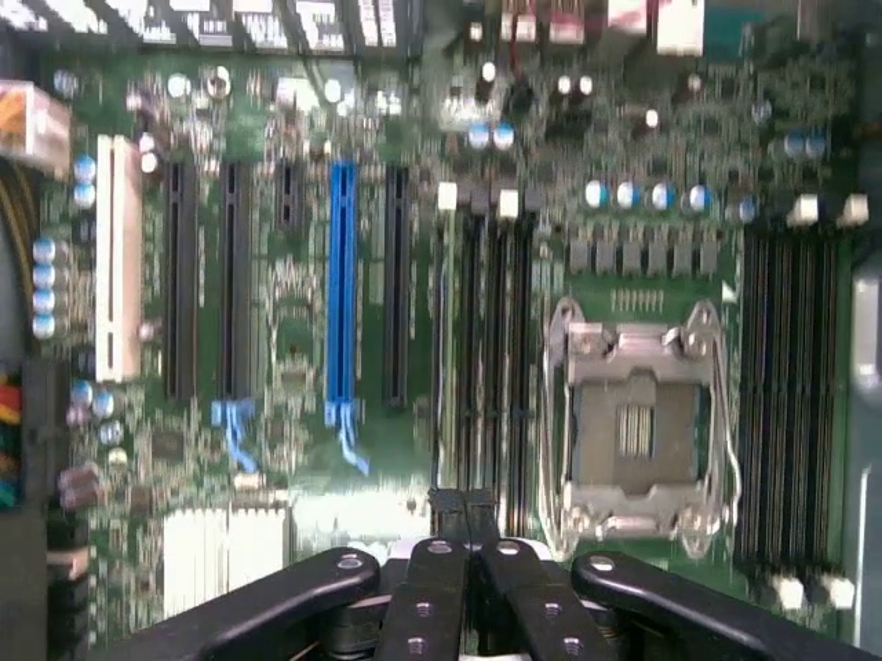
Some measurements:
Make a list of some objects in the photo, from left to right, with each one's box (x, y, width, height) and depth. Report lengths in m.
1. green motherboard: [41, 37, 815, 609]; 0.210 m
2. silver heatsink: [163, 508, 129, 109]; 0.201 m

